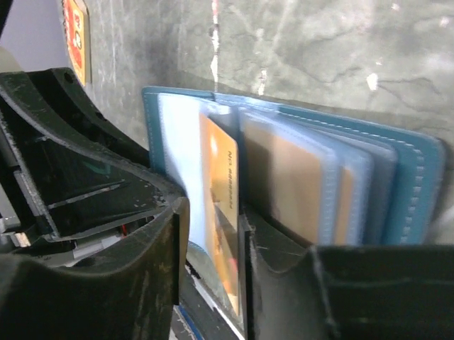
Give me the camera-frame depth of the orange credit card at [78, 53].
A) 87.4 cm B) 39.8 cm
B) 39.8 cm
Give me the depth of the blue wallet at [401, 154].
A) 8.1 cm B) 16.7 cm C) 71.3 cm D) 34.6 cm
A) 8.1 cm
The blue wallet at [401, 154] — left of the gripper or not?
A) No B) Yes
A) No
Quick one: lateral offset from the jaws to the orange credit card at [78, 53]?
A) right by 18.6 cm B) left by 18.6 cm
B) left by 18.6 cm
